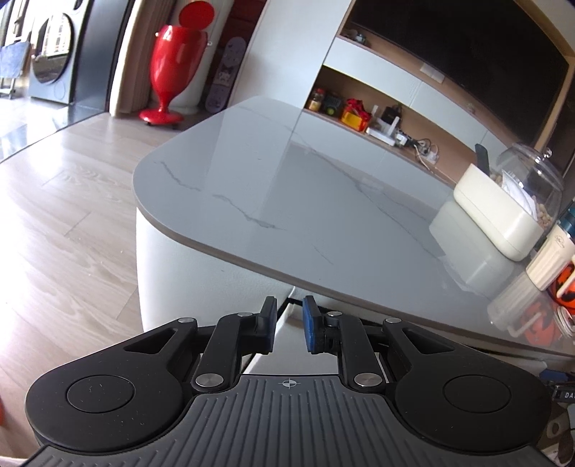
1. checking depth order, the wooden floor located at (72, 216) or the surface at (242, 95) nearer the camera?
The wooden floor located at (72, 216) is closer to the camera.
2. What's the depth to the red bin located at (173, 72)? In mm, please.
The red bin located at (173, 72) sits about 953 millimeters away.
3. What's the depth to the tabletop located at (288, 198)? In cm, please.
Approximately 22.6 centimeters.
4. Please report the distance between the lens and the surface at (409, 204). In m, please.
It's about 0.345 meters away.
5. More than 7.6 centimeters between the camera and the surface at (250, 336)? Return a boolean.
true
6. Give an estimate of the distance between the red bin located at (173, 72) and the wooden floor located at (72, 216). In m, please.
It comes to 0.785 meters.
